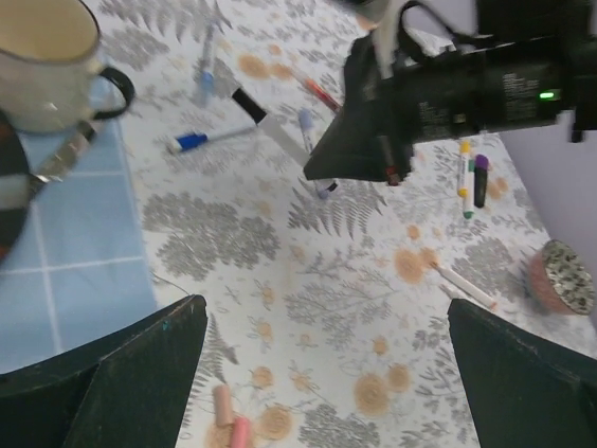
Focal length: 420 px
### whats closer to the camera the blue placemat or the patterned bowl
the blue placemat

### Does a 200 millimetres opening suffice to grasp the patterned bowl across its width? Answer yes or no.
yes

